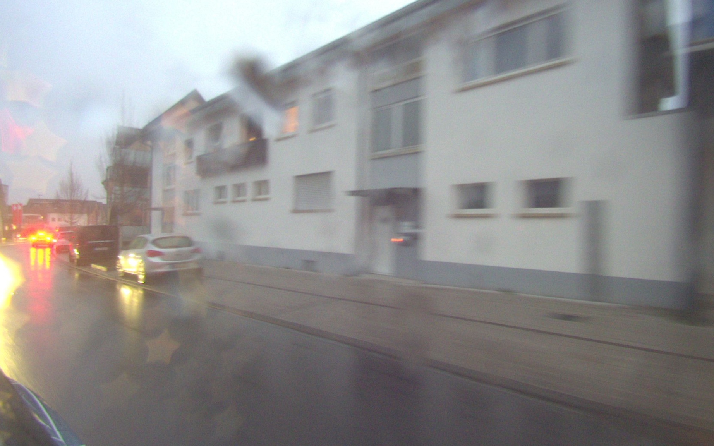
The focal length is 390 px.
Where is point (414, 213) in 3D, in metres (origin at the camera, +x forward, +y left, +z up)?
(10.69, -1.59, 0.24)

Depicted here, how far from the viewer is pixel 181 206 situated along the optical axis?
2146cm

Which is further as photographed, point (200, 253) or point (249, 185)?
point (249, 185)

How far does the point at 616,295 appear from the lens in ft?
23.9

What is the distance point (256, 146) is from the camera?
1541 cm

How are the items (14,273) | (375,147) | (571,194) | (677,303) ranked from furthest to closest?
(14,273) > (375,147) > (571,194) > (677,303)

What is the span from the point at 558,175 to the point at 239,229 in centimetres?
1304

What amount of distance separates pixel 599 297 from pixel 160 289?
10.8m

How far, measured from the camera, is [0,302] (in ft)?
27.0

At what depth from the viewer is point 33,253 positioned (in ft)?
140

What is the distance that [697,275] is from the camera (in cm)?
636

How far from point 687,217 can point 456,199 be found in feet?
14.4

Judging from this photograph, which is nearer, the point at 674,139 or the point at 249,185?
the point at 674,139

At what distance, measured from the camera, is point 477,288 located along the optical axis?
9.13 metres

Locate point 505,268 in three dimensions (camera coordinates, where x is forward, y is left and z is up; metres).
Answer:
(8.78, -3.36, -1.01)

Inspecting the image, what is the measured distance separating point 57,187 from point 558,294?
135 ft

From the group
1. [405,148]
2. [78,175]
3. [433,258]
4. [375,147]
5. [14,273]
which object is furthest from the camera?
[78,175]

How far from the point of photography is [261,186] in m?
16.6

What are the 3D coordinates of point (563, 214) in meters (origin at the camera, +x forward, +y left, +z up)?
(7.99, -4.24, 0.17)

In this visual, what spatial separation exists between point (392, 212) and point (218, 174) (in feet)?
34.7

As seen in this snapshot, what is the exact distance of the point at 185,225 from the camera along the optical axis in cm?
2098

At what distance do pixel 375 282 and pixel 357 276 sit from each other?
2.35 feet

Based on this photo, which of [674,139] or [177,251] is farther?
[177,251]
